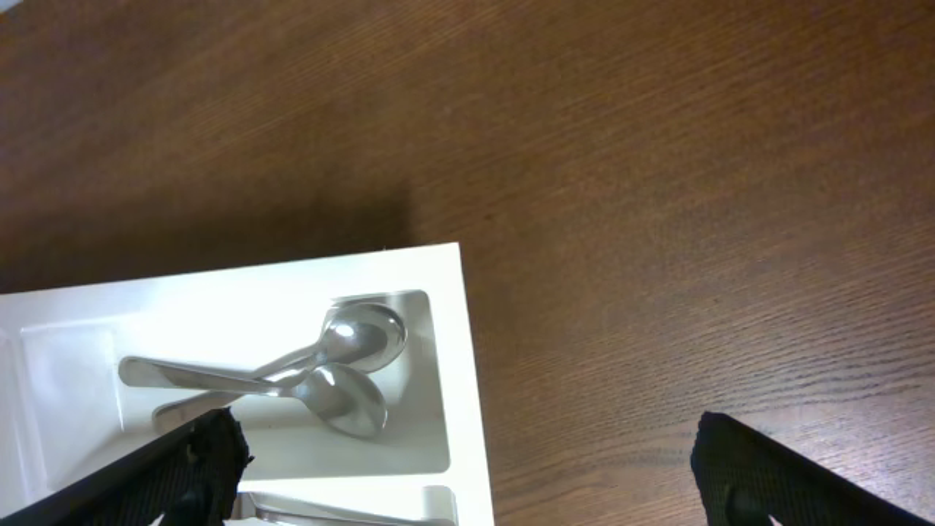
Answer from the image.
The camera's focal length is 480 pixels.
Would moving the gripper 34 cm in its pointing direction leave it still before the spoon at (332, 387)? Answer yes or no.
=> No
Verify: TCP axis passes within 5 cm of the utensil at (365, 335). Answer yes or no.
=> No
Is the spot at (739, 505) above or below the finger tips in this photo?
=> Below
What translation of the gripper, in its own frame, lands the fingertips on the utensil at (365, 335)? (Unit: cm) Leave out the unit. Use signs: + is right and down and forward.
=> [-5.6, 7.8, 15.5]
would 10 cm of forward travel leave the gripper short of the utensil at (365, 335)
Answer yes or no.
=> Yes
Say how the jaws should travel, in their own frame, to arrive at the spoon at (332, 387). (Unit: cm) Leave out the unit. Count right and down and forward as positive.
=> [-7.8, 11.2, 14.9]
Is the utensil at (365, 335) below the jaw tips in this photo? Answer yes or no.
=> No
